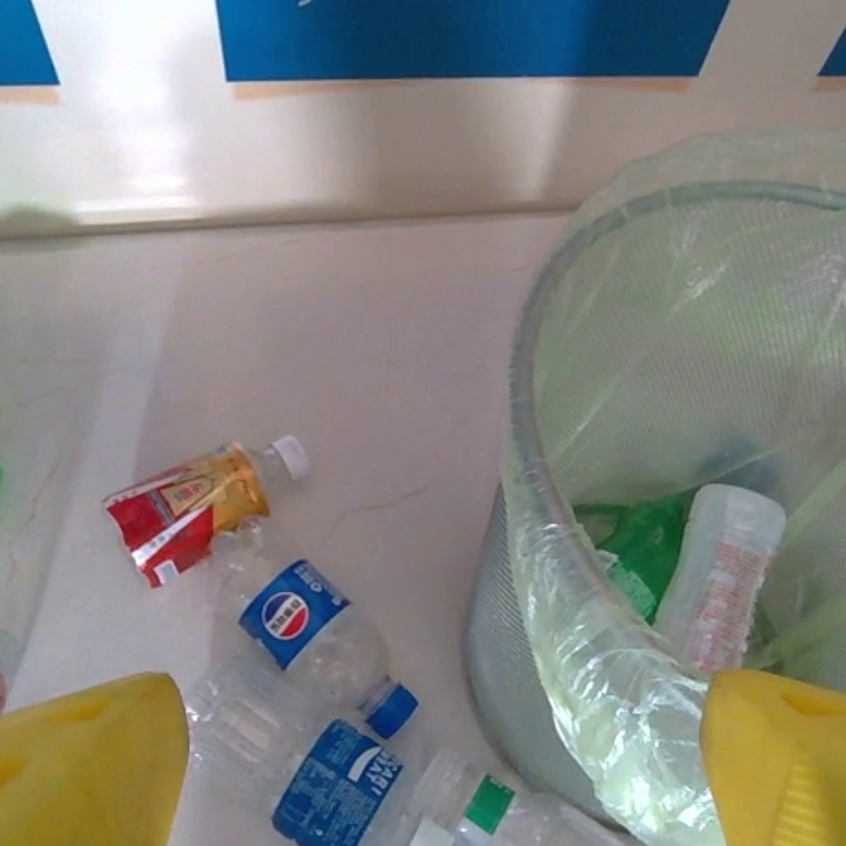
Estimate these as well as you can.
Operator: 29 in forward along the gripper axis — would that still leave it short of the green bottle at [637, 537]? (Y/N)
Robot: N
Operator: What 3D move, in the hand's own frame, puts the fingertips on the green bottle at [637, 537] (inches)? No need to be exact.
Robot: 5 in right, 8 in down, 13 in forward
